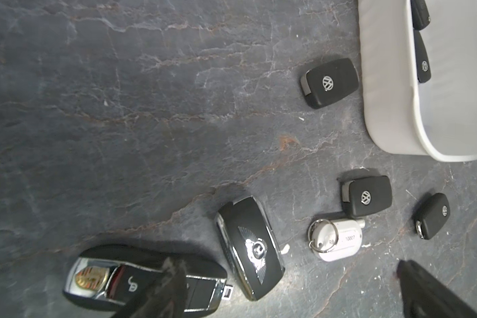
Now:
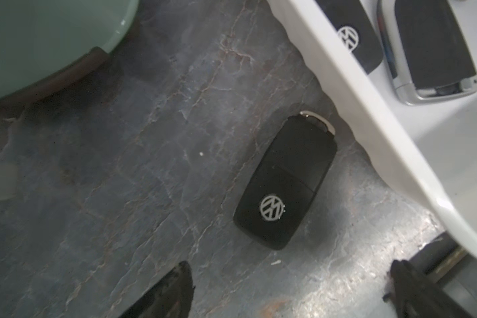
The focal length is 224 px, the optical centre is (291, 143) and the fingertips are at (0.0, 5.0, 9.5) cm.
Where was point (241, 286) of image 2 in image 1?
[278, 115]
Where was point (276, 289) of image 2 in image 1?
[294, 131]
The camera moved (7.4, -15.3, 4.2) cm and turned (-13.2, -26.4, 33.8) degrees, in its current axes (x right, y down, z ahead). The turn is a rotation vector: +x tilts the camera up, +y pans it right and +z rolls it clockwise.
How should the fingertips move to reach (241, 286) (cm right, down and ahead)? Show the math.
Match in image 1: (278, 115)
Lens distortion: small
Corrected for the turn = (278, 115) rotated by (13.2, 26.4, -33.8) degrees = (350, 40)
Shift in y = 40 − 286 = -246 px
Pixels from centre = 40 − 143 = -103 px
Depth = (focal length × move down − pixels from centre × move ahead) / shift = (224 × (-15.3) − (-103) × 4.2) / (-246) = (-3427.2 − (-432.6)) / (-246) = -2994.6 / (-246) = 12.2 cm
Right of the camera ≈ -2.8 cm
Down from the camera ≈ 7.3 cm
From the fingertips = (right, down, depth) − fingertips = (-2.8, 7.3, 12.2) − (0.0, 5.0, 9.5) = (-2.8, 2.3, 2.7) cm
Would closing now pinch that exact spot? no
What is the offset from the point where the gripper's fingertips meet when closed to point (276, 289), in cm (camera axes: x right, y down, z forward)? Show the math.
Match in image 1: (294, 131)
Lens distortion: small
Corrected for the turn = (294, 131) rotated by (13.2, 26.4, -33.8) degrees = (376, 43)
Shift in y = 43 − 289 = -246 px
Pixels from centre = 43 − 143 = -100 px
Depth = (focal length × move down − pixels from centre × move ahead) / shift = (224 × (-15.3) − (-100) × 4.2) / (-246) = (-3427.2 − (-420)) / (-246) = -3007.2 / (-246) = 12.2 cm
Right of the camera ≈ -0.9 cm
Down from the camera ≈ 7.4 cm
From the fingertips = (right, down, depth) − fingertips = (-0.9, 7.4, 12.2) − (0.0, 5.0, 9.5) = (-0.9, 2.4, 2.7) cm
Would closing now pinch that exact spot? no
